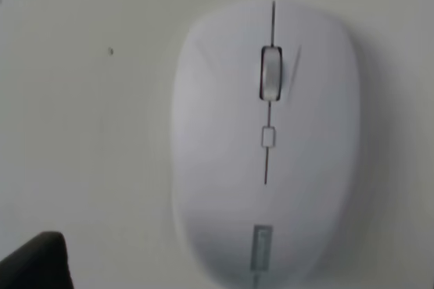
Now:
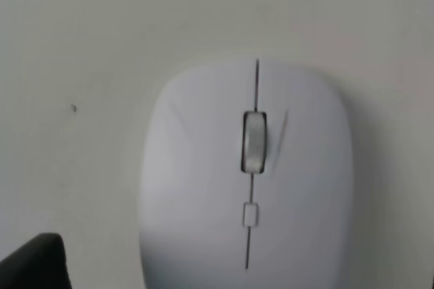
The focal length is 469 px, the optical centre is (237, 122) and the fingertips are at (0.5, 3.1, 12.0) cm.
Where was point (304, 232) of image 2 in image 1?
[316, 154]
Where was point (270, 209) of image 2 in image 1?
[286, 133]
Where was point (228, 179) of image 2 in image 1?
[248, 106]
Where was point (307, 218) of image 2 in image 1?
[318, 141]
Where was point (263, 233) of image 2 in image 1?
[280, 153]
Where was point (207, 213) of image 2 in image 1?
[229, 136]
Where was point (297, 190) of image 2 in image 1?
[309, 117]
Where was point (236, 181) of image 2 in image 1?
[255, 108]
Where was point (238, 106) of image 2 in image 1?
[256, 42]
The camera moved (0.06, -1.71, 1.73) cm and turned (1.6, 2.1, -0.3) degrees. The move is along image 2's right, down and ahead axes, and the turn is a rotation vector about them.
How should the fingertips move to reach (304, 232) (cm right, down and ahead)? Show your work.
In image 1: (316, 154)
Lens distortion: small
Corrected for the turn = (316, 154) rotated by (-1.6, -2.1, 0.3) degrees = (298, 167)
Disparity in y = 167 - 232 = -65 px
Pixels from centre = 167 - 122 = 45 px
Depth = (focal length × move down - pixels from centre × move ahead) / disparity = (469 × (-1.71) - 45 × 1.73) / (-65) = (-801.99 - 77.85) / (-65) = -879.84 / (-65) = 13.5 cm
Right of the camera = (x - centre x) × depth / focal length = (304 - 237) × 13.5 / 469 = 1.9 cm
Down from the camera = (y - centre y) × depth / focal length = (232 - 122) × 13.5 / 469 = 3.2 cm
From the fingertips = (right, down, depth) - fingertips = (1.9, 3.2, 13.5) - (0.5, 3.1, 12.0) = (1.4, 0.1, 1.5) cm
Would closing now pinch that exact spot? maybe
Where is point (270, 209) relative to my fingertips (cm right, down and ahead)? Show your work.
In image 1: (286, 133)
Lens distortion: small
Corrected for the turn = (286, 133) rotated by (-1.6, -2.1, 0.3) degrees = (269, 146)
Disparity in y = 146 - 209 = -63 px
Pixels from centre = 146 - 122 = 24 px
Depth = (focal length × move down - pixels from centre × move ahead) / disparity = (469 × (-1.71) - 24 × 1.73) / (-63) = (-801.99 - 41.52) / (-63) = -843.51 / (-63) = 13.4 cm
Right of the camera = (x - centre x) × depth / focal length = (270 - 237) × 13.4 / 469 = 0.9 cm
Down from the camera = (y - centre y) × depth / focal length = (209 - 122) × 13.4 / 469 = 2.5 cm
From the fingertips = (right, down, depth) - fingertips = (0.9, 2.5, 13.4) - (0.5, 3.1, 12.0) = (0.4, -0.6, 1.4) cm
Would closing now pinch that exact spot? no
